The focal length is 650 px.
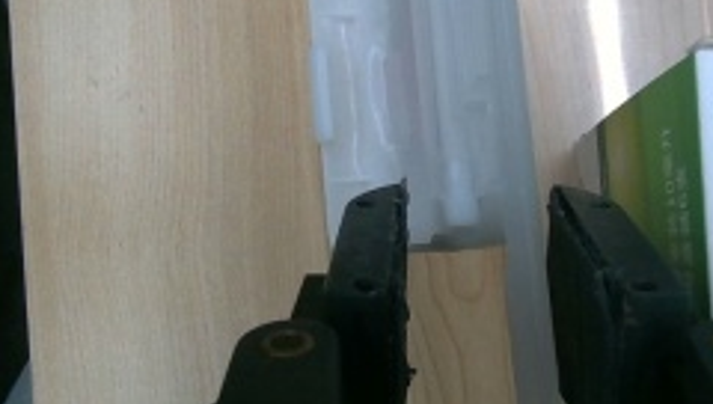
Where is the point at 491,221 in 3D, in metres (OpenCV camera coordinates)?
(0.015, 0.002, 0.070)

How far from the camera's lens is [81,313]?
197 mm

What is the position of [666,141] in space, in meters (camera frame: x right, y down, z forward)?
(0.048, -0.010, 0.096)

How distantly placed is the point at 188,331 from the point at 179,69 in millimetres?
76

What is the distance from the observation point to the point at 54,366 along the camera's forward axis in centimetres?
19.7

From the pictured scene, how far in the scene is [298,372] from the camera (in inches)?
2.54

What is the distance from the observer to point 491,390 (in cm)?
17.5

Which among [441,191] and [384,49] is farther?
[384,49]

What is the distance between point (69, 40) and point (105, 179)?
0.143 feet

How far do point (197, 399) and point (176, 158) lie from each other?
0.069 m

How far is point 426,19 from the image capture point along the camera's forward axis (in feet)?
0.280

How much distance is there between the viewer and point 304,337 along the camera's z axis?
0.231ft

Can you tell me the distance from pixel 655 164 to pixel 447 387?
10.7cm

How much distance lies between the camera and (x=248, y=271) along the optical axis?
0.618 ft

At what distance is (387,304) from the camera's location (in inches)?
2.91

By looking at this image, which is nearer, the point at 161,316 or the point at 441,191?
the point at 441,191

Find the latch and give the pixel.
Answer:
[322,96]

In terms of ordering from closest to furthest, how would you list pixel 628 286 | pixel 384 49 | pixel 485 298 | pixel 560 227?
pixel 628 286, pixel 560 227, pixel 384 49, pixel 485 298
